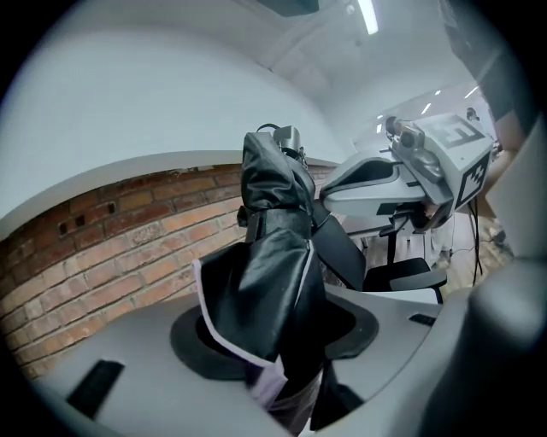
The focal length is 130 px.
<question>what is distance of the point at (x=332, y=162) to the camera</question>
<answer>The point at (x=332, y=162) is at a depth of 1.285 m.</answer>
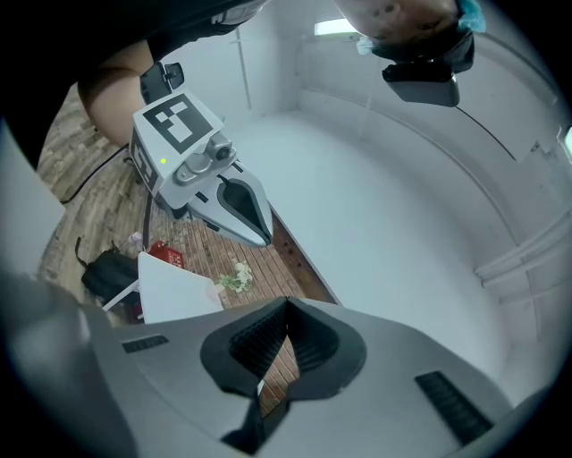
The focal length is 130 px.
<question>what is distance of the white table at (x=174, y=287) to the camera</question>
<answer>The white table at (x=174, y=287) is at a depth of 0.477 m.</answer>
